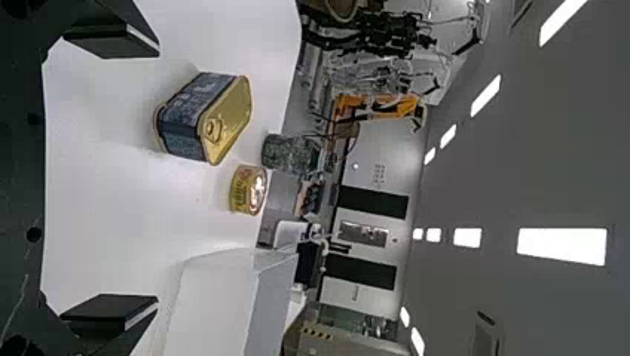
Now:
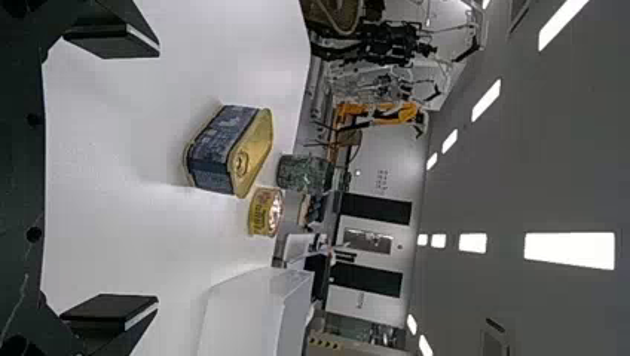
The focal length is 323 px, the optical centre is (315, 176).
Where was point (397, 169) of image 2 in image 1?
[394, 163]
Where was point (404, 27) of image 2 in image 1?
[405, 17]
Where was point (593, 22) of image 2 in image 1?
[595, 18]
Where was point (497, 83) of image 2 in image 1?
[496, 79]
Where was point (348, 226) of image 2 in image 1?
[344, 218]
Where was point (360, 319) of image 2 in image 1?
[354, 311]
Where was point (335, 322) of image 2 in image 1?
[329, 314]
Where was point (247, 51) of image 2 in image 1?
[227, 19]
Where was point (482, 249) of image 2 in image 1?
[476, 244]
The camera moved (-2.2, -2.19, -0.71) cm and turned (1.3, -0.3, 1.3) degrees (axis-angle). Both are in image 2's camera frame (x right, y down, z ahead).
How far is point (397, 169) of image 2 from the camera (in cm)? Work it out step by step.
Same point in image 1: (394, 163)
Lens distortion: small
With the camera's turn undone = (394, 163) rotated by (-1.3, 0.3, -1.3) degrees = (396, 169)
Parallax in x = 396 - 397 = -1 px, too small to triangulate
Estimated depth ≈ 853.4 cm
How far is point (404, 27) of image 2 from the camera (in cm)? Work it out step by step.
Same point in image 1: (405, 17)
Lens distortion: small
With the camera's turn undone = (405, 17) rotated by (-1.3, 0.3, -1.3) degrees = (402, 24)
Parallax in y = 24 - 27 = -3 px, too small to triangulate
Estimated depth ≈ 268.3 cm
